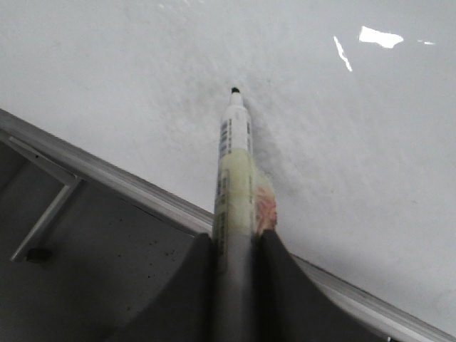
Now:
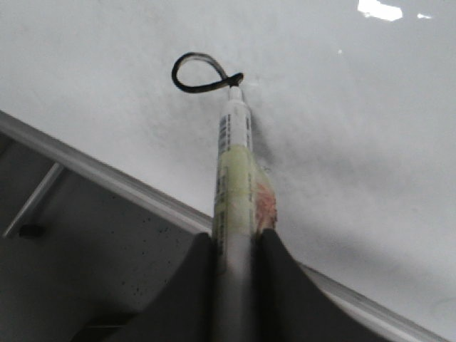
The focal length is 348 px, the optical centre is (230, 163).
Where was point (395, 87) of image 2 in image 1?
[392, 86]
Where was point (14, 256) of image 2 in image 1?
[20, 280]
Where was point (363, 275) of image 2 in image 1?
[369, 271]
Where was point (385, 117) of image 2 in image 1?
[384, 115]
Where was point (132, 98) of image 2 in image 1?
[153, 105]
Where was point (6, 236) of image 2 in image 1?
[13, 260]
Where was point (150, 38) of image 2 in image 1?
[172, 49]
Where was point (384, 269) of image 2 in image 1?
[389, 264]
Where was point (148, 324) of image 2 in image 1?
on the gripper
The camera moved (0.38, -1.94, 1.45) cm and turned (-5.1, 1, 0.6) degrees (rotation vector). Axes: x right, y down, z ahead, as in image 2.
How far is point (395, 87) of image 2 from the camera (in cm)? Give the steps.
In image 1: (392, 86)
Lens distortion: small
With the camera's turn undone = (392, 86) rotated by (5.1, -1, -0.6) degrees = (387, 52)
Disparity in y = 52 − 87 = -35 px
Pixels from centre = 52 − 163 = -111 px
Depth = (focal length × move down − pixels from centre × move ahead) ÷ disparity = (348 × (-1.94) − (-111) × 1.45) ÷ (-35) = (-675.12 − (-160.95)) ÷ (-35) = -514.17 ÷ (-35) = 14.7 cm
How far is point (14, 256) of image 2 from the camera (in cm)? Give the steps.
In image 1: (20, 280)
Lens distortion: small
With the camera's turn undone = (20, 280) rotated by (5.1, -1, -0.6) degrees = (18, 250)
Disparity in y = 250 − 256 = -6 px, too small to triangulate
Estimated depth ≈ 114.7 cm
